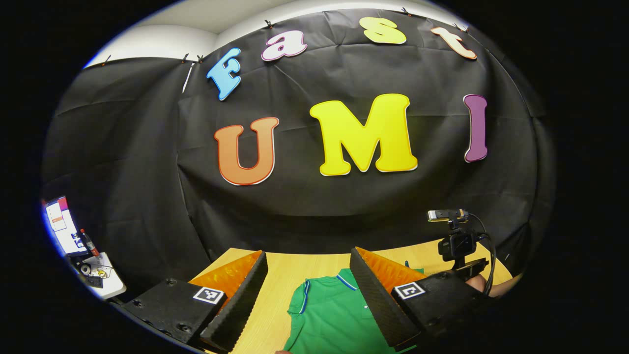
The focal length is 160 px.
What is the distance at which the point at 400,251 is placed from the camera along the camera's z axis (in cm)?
46.8
